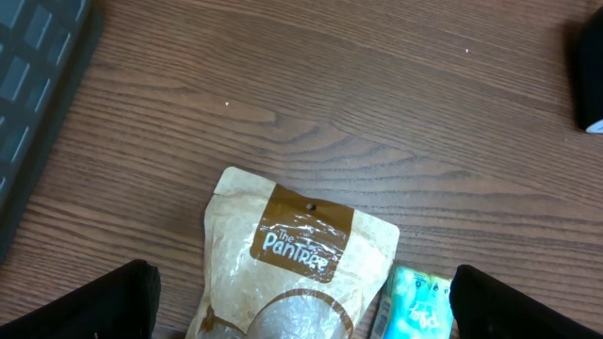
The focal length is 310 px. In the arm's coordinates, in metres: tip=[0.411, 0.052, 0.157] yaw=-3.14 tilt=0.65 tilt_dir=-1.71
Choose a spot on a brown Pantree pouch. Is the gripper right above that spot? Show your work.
Brown Pantree pouch: at (300, 252)
Going straight down, the gripper lands at: (282, 248)
Offset right in the image: about 0.014 m
Offset up in the image: about -0.003 m
Image right, in the arm's axes = (cos(yaw), sin(yaw)) = (cos(-3.14), sin(-3.14)) = (-1.000, -0.002)
Image up, in the arm's axes = (-sin(yaw), cos(yaw)) = (0.002, -1.000)
Move = offset right * image right + offset up * image up = 0.014 * (-1.000, -0.002) + (-0.003) * (0.002, -1.000) = (-0.014, 0.003) m
New position = tip + move = (0.411, 0.052) + (-0.014, 0.003) = (0.397, 0.055) m
Distance to move = sqrt((-0.014)^2 + 0.003^2) = 0.014 m
Lined up (within 0.02 m)? 0.014 < 0.02, so yes
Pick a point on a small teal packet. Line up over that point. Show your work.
Small teal packet: at (415, 316)
Going straight down, the gripper lands at: (282, 248)
Offset right in the image: about 0.102 m
Offset up in the image: about -0.050 m
Image right, in the arm's axes = (cos(yaw), sin(yaw)) = (cos(-3.14), sin(-3.14)) = (-1.000, -0.002)
Image up, in the arm's axes = (-sin(yaw), cos(yaw)) = (0.002, -1.000)
Move = offset right * image right + offset up * image up = 0.102 * (-1.000, -0.002) + (-0.050) * (0.002, -1.000) = (-0.102, 0.050) m
New position = tip + move = (0.411, 0.052) + (-0.102, 0.050) = (0.309, 0.102) m
Distance to move = sqrt((-0.102)^2 + 0.050^2) = 0.114 m
Lined up already (within 0.02 m)? 0.114 >= 0.02, so no
